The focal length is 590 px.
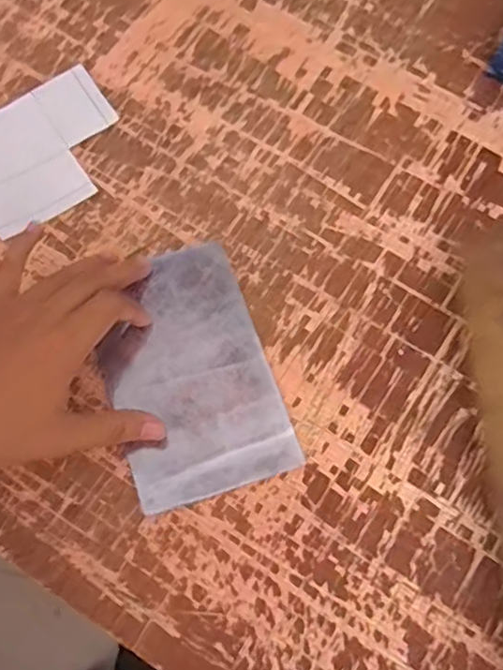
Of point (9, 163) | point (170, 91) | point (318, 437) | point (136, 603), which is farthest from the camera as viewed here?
point (170, 91)

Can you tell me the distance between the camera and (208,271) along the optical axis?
0.425 m

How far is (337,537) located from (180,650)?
0.382 feet

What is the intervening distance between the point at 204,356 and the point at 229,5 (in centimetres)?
31.8

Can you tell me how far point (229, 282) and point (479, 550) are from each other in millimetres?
236

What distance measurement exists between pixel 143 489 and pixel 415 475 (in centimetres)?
17.3

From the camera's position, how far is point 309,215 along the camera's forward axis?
1.483ft

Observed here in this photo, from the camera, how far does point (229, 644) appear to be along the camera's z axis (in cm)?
33.5

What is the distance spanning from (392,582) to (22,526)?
0.753 feet

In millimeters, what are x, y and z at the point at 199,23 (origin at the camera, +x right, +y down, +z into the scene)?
(-45, -256, 513)

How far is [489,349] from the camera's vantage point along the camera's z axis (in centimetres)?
38.8

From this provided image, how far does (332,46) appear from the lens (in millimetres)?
521

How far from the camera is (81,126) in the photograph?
456 millimetres

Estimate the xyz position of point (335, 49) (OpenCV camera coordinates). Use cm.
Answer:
(6.7, -23.3, 51.9)

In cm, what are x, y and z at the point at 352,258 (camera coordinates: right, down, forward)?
(7.1, -5.4, 44.3)

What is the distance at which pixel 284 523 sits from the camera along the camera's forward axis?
1.197 feet

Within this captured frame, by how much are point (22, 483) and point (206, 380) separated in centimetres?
13.5

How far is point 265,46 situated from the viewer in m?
0.511

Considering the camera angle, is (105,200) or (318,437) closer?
(318,437)

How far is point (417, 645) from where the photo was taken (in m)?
0.348

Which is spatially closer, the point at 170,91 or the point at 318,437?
the point at 318,437

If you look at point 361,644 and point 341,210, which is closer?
point 361,644

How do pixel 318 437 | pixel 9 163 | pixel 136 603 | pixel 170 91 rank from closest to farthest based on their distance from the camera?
pixel 136 603 < pixel 318 437 < pixel 9 163 < pixel 170 91
